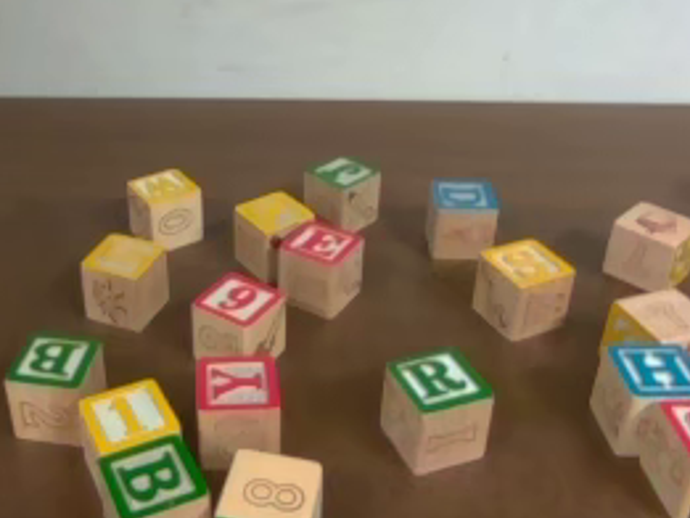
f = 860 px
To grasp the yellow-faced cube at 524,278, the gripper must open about 4.0 centimeters.
